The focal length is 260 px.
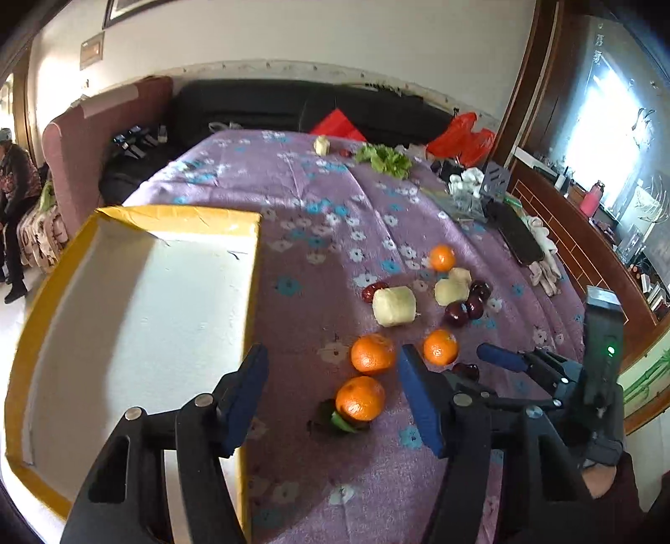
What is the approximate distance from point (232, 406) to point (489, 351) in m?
0.235

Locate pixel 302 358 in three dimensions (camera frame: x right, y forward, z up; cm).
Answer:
(-2.6, 21.0, -6.5)

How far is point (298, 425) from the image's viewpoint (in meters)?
0.170

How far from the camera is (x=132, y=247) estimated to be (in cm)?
23.6

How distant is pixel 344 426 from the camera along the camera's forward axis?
157mm

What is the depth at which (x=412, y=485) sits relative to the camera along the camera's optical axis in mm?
146

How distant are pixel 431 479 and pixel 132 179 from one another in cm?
134.9

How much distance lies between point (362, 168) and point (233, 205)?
30.1 cm

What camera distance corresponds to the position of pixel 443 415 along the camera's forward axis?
68 mm

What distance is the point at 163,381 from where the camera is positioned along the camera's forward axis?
16.1 cm

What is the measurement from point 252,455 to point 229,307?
0.434 ft

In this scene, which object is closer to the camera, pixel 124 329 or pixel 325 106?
pixel 124 329

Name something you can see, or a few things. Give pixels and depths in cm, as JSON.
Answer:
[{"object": "green leaf", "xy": [341, 422], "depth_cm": 15.7}, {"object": "purple flowered cloth", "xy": [318, 201], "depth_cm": 37.8}, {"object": "dark sofa", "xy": [267, 105], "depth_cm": 115.3}, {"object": "yellow-rimmed white tray", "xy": [176, 217], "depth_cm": 25.0}]

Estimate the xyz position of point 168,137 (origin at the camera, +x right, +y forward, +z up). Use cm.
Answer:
(-99.7, 113.4, 86.9)

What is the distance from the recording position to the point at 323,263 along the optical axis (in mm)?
291

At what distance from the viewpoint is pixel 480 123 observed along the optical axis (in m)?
1.374

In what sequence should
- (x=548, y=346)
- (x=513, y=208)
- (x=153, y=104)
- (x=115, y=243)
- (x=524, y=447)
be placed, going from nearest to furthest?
(x=524, y=447)
(x=115, y=243)
(x=548, y=346)
(x=513, y=208)
(x=153, y=104)

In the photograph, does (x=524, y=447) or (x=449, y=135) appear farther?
(x=449, y=135)
